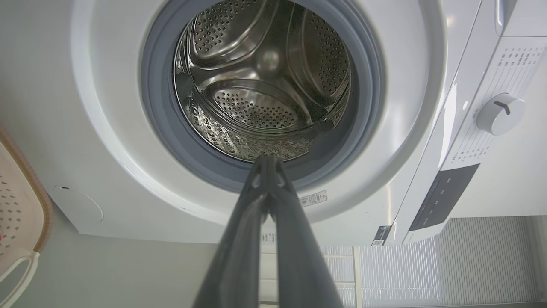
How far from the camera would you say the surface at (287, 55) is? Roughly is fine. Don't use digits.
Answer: Sixty-two centimetres.
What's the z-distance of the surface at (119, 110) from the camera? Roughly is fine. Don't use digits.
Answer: Thirty-two centimetres.
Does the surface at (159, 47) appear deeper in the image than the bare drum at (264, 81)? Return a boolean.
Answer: False
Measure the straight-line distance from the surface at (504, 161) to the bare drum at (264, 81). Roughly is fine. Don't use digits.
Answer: Fifty-nine centimetres.
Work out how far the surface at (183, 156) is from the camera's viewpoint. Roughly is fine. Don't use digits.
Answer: Thirty-six centimetres.
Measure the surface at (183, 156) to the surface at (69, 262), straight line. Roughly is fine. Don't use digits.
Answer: Forty-four centimetres.
